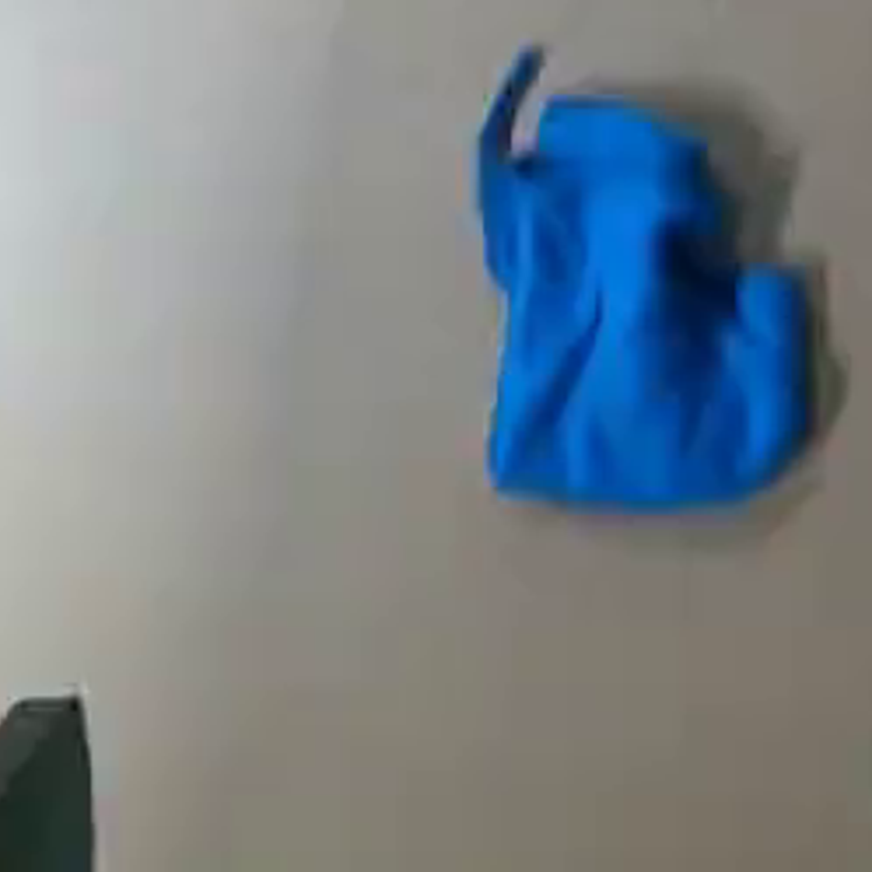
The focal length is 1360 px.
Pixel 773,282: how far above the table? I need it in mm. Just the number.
16
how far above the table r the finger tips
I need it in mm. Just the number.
341
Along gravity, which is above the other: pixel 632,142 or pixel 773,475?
pixel 632,142
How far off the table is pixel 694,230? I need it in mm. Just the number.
24
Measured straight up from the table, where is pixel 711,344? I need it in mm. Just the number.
19
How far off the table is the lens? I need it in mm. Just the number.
481
